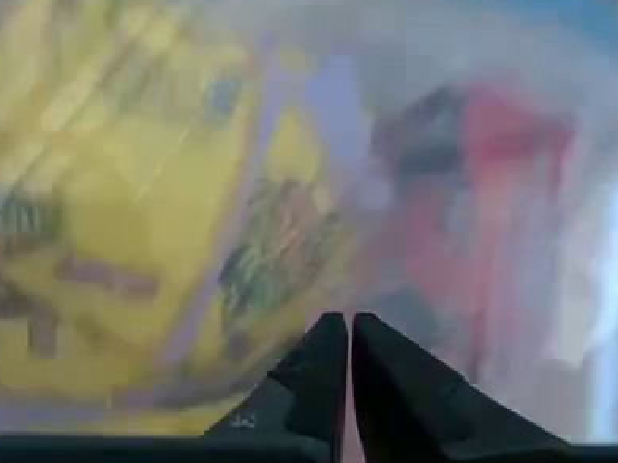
Comparing the spot at (406, 348) and the spot at (495, 79), the more distant object is the spot at (495, 79).
The camera is separated from the spot at (334, 19) by 211 mm.
From the camera's viewpoint, the farther of the spot at (557, 21) and the spot at (375, 364) is the spot at (557, 21).
